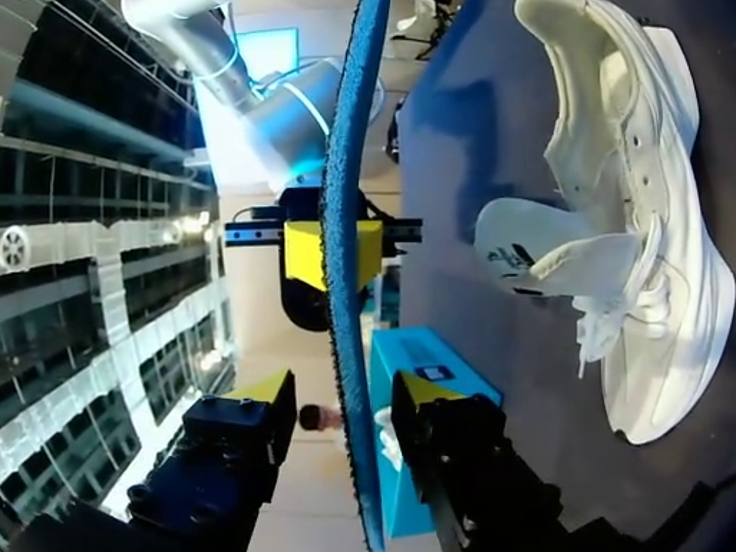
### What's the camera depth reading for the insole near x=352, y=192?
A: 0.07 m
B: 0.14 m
A: 0.07 m

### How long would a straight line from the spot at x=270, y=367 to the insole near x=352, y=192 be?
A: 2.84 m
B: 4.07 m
A: 2.84 m

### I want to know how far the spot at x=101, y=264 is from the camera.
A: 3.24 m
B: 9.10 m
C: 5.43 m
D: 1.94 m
A: 3.24 m

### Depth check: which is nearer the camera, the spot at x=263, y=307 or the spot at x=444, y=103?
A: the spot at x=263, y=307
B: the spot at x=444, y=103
B: the spot at x=444, y=103

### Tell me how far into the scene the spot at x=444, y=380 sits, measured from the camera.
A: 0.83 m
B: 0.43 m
B: 0.43 m

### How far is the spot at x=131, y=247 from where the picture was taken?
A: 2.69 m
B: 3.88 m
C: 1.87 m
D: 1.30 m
B: 3.88 m

